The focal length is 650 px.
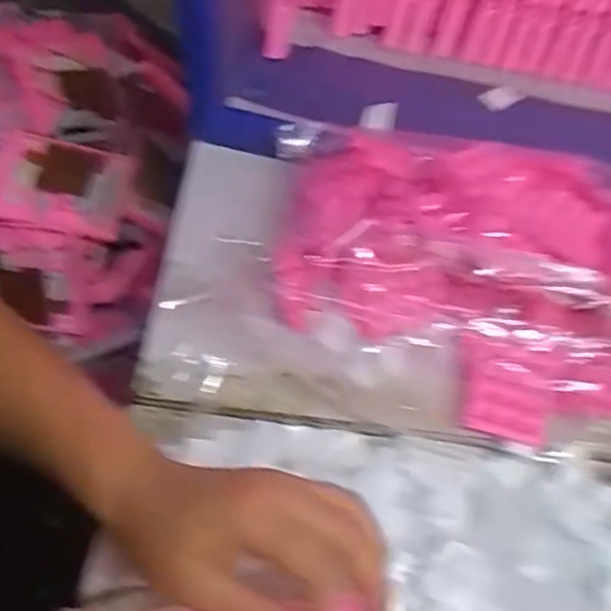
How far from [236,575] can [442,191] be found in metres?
0.287

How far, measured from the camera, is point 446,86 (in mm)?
597

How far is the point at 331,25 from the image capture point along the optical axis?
635 mm

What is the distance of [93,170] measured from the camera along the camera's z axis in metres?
0.842

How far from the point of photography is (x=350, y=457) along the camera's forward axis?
1.422 ft

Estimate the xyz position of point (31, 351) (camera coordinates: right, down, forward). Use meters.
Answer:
(-0.163, 0.027, 0.383)

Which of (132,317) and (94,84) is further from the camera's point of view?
(94,84)

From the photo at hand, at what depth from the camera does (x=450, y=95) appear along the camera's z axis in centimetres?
59.2

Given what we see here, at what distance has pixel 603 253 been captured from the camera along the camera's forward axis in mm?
444

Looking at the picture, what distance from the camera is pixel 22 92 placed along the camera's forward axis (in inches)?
34.50

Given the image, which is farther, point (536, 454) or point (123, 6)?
point (123, 6)

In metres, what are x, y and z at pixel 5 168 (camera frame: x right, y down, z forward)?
(-0.386, -0.176, 0.839)

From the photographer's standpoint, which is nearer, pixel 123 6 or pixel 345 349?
pixel 345 349

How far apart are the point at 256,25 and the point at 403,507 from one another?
17.70 inches

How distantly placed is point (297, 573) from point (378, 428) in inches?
6.27

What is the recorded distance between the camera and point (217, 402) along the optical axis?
0.439 meters

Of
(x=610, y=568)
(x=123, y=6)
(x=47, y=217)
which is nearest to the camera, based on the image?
(x=610, y=568)

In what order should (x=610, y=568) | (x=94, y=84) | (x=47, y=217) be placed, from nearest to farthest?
(x=610, y=568) → (x=47, y=217) → (x=94, y=84)

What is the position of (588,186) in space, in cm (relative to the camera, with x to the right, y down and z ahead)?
(19.9, -8.3, 46.8)

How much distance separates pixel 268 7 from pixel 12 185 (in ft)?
1.436

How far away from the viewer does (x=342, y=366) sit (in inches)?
17.94

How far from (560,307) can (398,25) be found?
32.3cm

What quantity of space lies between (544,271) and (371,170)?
143 mm
